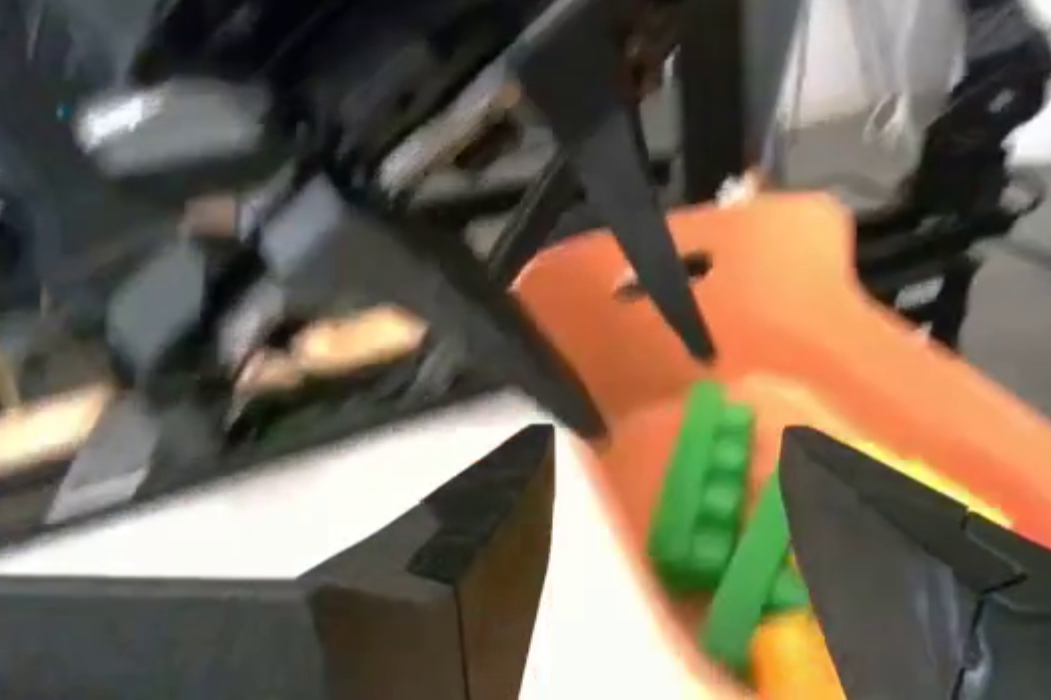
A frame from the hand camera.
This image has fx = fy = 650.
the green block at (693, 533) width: 4 centimetres.
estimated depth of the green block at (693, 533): 29 centimetres.
